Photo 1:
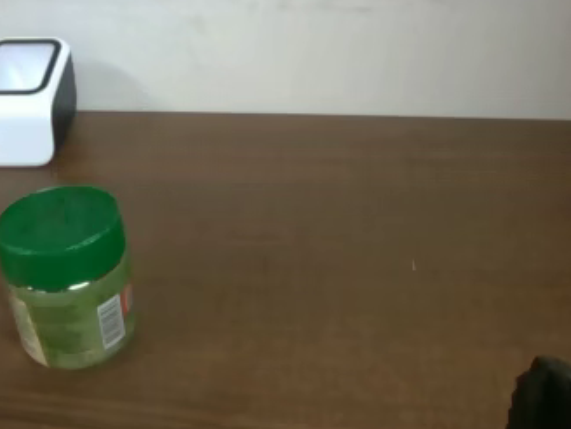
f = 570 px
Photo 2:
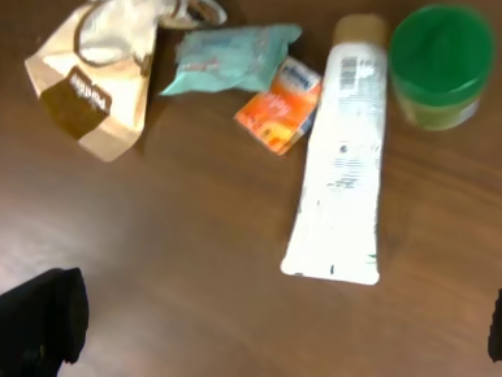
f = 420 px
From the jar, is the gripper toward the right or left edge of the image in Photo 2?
left
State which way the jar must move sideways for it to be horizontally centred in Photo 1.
right
